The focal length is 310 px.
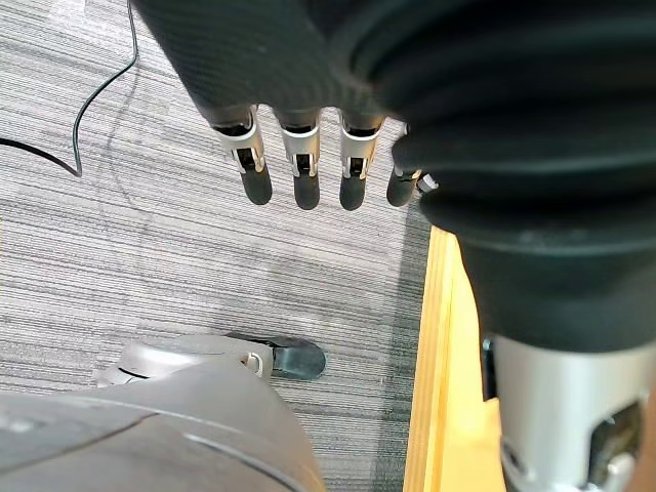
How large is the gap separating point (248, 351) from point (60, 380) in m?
0.36

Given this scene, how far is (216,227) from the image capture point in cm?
55.0

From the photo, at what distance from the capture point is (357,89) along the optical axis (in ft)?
0.26

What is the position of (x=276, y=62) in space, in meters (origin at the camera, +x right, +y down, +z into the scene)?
(-0.013, -0.043, 0.070)

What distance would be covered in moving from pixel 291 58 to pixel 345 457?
2.020 ft

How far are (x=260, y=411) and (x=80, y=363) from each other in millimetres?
505

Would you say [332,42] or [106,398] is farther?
[106,398]

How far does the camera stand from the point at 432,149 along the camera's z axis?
5.5 cm

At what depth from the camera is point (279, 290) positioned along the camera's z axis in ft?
1.84

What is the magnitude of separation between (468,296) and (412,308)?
0.21m

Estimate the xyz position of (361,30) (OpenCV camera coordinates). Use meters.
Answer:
(0.004, -0.039, 0.054)

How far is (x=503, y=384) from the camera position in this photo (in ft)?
0.21

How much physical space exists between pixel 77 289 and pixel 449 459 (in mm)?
581

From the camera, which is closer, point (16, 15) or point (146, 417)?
point (146, 417)

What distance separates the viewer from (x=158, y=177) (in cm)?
53.8

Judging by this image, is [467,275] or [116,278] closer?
[467,275]

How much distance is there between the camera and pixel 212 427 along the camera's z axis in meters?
0.09

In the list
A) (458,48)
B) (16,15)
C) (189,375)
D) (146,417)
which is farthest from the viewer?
(16,15)

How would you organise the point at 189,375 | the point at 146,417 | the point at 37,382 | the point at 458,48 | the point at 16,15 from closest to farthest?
the point at 458,48, the point at 146,417, the point at 189,375, the point at 37,382, the point at 16,15

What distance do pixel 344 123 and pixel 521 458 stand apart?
13.1 centimetres

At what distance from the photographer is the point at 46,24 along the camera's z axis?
52.7 centimetres

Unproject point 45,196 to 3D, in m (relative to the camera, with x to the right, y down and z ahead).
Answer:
(-0.459, -0.092, 0.488)

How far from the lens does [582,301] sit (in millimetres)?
47
